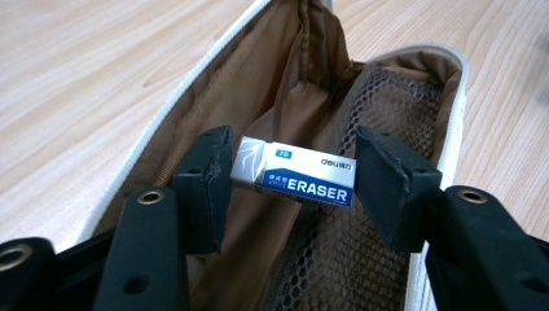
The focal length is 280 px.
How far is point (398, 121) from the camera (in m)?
0.149
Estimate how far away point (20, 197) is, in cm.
17.9
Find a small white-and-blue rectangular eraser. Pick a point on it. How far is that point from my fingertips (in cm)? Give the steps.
Where the fingertips would meet: at (287, 143), depth ≈ 10.8 cm
Small white-and-blue rectangular eraser: at (303, 175), depth ≈ 9.5 cm
Forward = object depth - fingertip depth = 9.5 - 10.8 = -1.3 cm
Right of the fingertips ≈ 0.5 cm
Down from the fingertips ≈ 1.1 cm
Total distance = √(forward² + right² + down²) = √((-1.3)² + 0.5² + 1.1²) = 1.8 cm
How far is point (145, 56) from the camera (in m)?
0.238
